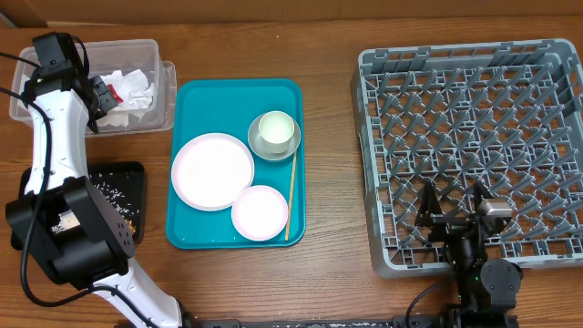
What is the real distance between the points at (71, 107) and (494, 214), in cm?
67.8
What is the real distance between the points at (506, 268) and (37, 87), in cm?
71.3
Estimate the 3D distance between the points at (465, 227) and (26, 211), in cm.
61.8
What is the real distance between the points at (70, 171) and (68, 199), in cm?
3.9
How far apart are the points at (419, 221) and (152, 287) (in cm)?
45.0
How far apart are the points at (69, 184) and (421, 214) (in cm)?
55.4
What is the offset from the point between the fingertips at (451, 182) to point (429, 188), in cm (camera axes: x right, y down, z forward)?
-4.7, 0.8, -2.4
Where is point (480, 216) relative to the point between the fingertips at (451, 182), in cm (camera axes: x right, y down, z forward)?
5.1, 6.0, -0.4
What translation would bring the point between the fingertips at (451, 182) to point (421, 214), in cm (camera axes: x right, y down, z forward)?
-5.8, 5.6, -1.3
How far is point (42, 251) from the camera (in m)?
0.470
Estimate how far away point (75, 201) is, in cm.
45.9
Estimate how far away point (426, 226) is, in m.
0.714
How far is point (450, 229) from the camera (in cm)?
67.9
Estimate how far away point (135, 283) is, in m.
0.560
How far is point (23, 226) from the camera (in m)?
0.454
